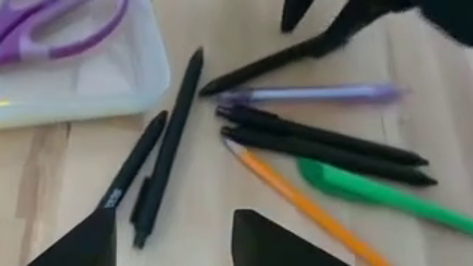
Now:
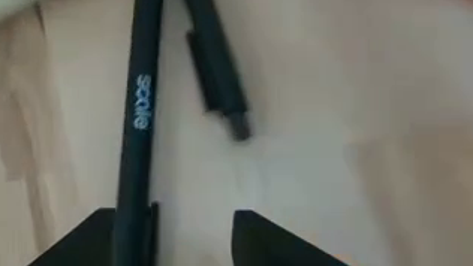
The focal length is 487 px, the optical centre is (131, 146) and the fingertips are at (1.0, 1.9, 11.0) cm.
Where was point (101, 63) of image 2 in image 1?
[94, 170]
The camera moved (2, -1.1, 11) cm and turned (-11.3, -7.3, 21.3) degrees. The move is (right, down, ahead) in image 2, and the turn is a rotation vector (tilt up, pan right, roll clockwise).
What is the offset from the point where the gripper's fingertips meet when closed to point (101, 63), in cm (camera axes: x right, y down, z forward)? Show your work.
Same point in image 1: (94, 170)
Lens distortion: small
With the camera's turn undone = (94, 170) rotated by (11.3, 7.3, -21.3) degrees = (148, 76)
Shift in x = 148 - 101 = 47 px
Pixels from centre = 148 - 131 = 17 px
Depth = (focal length · move right - pixels from centre · move ahead) / shift = (487 · 2 - 17 · 11) / 47 = (974 - 187) / 47 = 787 / 47 = 16.7 cm
Right of the camera = (x - centre x) · depth / focal length = (101 - 131) · 16.7 / 487 = -1.0 cm
Down from the camera = (y - centre y) · depth / focal length = (63 - 146) · 16.7 / 487 = -2.8 cm
Offset = (right, down, depth) - fingertips = (-1.0, -2.8, 16.7) - (1.0, 1.9, 11.0) = (-2.0, -4.7, 5.7) cm
Would closing now pinch that exact spot? no
